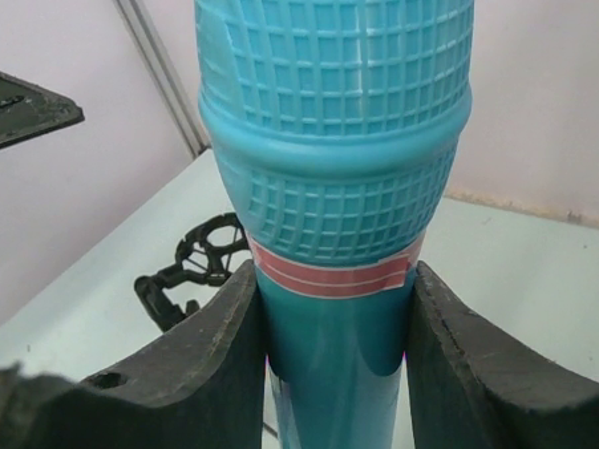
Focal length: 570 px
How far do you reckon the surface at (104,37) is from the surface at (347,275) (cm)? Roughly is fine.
About 91cm.
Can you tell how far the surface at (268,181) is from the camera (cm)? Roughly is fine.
Around 9cm.
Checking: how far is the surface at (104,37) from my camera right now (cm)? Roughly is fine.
Around 90cm.
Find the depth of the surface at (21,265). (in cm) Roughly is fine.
Depth: 89cm.
